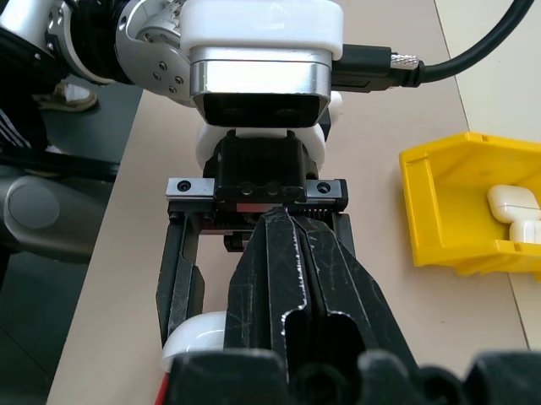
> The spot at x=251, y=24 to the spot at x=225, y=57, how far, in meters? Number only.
0.011
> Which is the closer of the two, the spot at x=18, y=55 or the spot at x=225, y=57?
spot at x=225, y=57
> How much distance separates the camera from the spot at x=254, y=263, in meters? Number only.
0.069
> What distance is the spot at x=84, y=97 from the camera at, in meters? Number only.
1.130
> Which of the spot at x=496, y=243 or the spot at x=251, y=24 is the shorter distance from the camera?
spot at x=251, y=24
